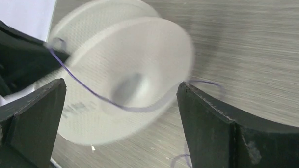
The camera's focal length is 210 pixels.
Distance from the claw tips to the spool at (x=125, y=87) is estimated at 10.9 cm.
